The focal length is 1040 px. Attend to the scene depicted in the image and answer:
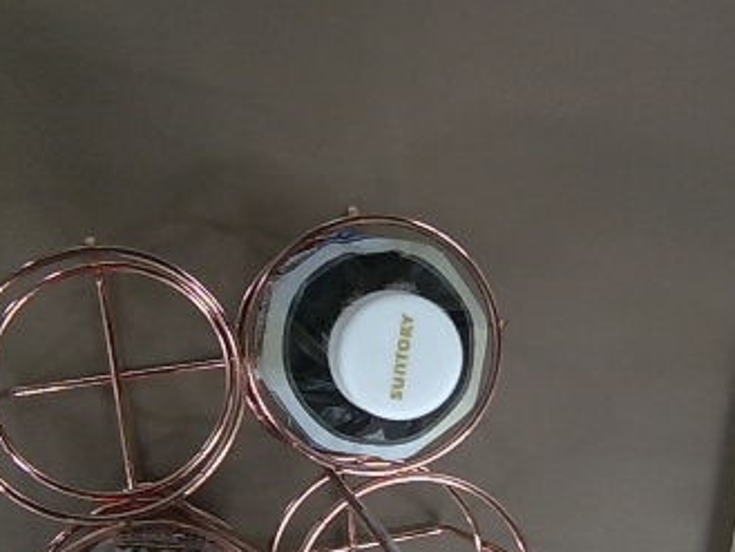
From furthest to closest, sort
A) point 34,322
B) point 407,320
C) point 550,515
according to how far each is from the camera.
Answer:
point 550,515, point 34,322, point 407,320

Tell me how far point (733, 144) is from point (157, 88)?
260mm

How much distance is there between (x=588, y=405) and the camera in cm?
46.3

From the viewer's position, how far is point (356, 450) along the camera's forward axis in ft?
0.87

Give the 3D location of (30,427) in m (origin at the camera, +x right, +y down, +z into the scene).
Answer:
(-0.135, 0.061, 0.422)

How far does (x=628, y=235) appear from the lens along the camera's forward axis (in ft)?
1.55

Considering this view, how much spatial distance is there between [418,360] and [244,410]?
0.682ft

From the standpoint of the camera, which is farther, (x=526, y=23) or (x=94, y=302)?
(x=526, y=23)

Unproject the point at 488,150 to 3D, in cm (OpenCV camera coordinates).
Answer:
(5.3, -5.5, 46.3)

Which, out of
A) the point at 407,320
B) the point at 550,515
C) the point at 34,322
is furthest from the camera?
the point at 550,515

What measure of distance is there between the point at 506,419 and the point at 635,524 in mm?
80

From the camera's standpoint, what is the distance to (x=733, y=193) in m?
0.48

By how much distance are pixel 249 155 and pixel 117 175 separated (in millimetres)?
54

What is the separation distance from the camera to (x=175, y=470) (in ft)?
1.41

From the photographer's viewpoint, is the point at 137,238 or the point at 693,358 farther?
the point at 693,358

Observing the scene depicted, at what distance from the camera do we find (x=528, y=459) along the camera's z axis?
1.498 feet

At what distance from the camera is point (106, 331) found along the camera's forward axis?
0.43 meters

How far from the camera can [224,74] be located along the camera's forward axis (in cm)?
44.6

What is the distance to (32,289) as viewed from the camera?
0.42 metres

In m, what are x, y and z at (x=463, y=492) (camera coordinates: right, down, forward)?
(0.042, 0.096, 0.451)

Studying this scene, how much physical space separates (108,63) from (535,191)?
0.19 metres

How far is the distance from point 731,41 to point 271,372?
31.7 centimetres

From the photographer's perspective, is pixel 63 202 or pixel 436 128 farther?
pixel 436 128
